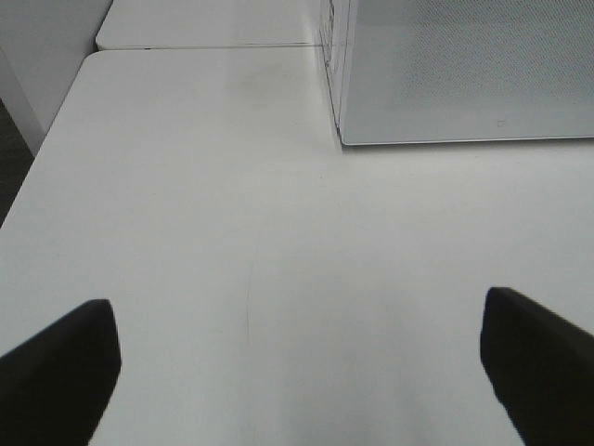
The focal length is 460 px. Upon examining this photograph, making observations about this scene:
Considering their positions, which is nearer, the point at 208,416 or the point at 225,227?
the point at 208,416

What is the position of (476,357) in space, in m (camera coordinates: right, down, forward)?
(0.144, 0.122, 0.366)

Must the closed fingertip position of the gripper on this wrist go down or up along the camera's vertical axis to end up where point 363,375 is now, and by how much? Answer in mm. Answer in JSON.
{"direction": "down", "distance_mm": 102}

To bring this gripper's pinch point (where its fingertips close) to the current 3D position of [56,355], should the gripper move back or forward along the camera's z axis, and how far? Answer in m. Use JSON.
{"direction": "back", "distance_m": 0.028}

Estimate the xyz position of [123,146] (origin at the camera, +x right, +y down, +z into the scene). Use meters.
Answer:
(-0.199, -0.066, 0.535)

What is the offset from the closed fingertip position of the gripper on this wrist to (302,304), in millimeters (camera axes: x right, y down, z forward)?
(6, 56, 276)

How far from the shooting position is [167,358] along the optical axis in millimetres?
364

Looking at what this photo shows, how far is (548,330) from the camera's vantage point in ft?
0.308

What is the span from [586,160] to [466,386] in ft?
1.057

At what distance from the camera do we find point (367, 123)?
497 mm

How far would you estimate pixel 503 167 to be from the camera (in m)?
0.514

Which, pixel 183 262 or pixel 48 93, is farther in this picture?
pixel 48 93

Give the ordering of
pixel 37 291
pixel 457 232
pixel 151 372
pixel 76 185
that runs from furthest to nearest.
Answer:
pixel 76 185, pixel 457 232, pixel 37 291, pixel 151 372

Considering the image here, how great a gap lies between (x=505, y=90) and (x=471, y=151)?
7.9 cm

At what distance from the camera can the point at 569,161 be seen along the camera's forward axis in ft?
1.711

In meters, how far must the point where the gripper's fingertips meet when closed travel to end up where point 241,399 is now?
0.253

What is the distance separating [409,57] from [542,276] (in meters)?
0.236

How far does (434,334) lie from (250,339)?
0.499 feet

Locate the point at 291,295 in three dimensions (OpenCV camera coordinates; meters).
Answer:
(-0.003, 0.081, 0.403)

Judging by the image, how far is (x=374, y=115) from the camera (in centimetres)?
49.1

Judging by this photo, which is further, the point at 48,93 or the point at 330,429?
the point at 48,93

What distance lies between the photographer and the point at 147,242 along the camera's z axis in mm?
441

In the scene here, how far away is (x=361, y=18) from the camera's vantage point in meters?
0.411

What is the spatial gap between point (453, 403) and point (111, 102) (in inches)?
20.20

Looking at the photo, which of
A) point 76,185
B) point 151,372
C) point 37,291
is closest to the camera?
point 151,372

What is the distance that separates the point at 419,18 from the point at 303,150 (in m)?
0.189

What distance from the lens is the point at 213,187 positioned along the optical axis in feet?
1.613
